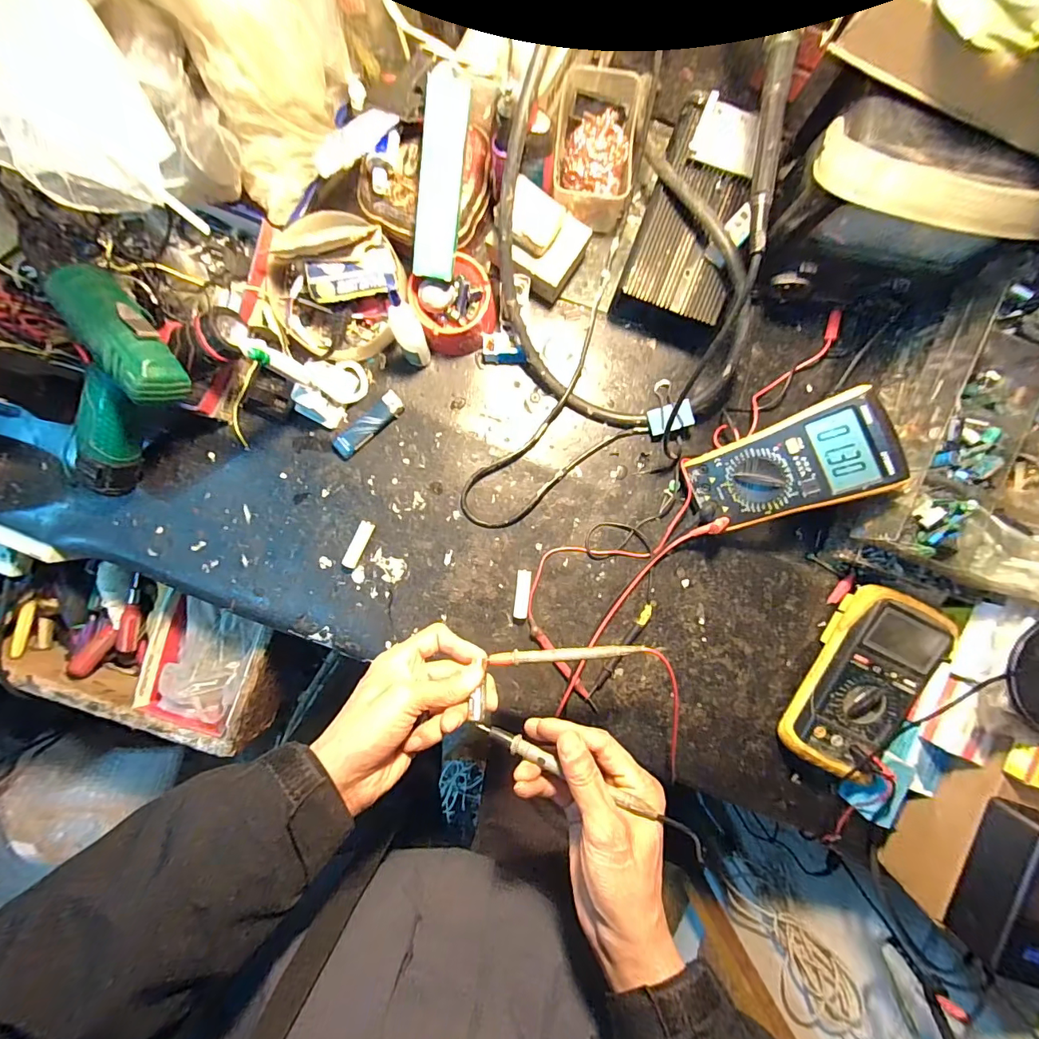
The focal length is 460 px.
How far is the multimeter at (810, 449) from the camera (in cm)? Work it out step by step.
Endpoints: (696, 510), (895, 430)
Real size ≈ 19.9 cm
Size in the image = sqrt((895 - 696)^2 + (510 - 430)^2) = 214 px
Distance = focal length * real size / size in the image = 460 * 19.9 / 214 = 42.8 cm
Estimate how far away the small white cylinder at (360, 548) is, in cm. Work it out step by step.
Endpoints: (369, 522), (346, 570)
Real size ≈ 5.6 cm
Size in the image = sqrt((369 - 346)^2 + (570 - 522)^2) = 53 px
Distance = focal length * real size / size in the image = 460 * 5.6 / 53 = 48.6 cm
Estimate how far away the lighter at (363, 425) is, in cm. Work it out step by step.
Endpoints: (335, 453), (400, 398)
Real size ≈ 8.8 cm
Size in the image = sqrt((400 - 335)^2 + (453 - 398)^2) = 85 px
Distance = focal length * real size / size in the image = 460 * 8.8 / 85 = 47.6 cm
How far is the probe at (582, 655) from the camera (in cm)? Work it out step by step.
Endpoints: (487, 660), (651, 648)
Real size ≈ 13.9 cm
Size in the image = sqrt((651 - 487)^2 + (660 - 648)^2) = 164 px
Distance = focal length * real size / size in the image = 460 * 13.9 / 164 = 39.0 cm
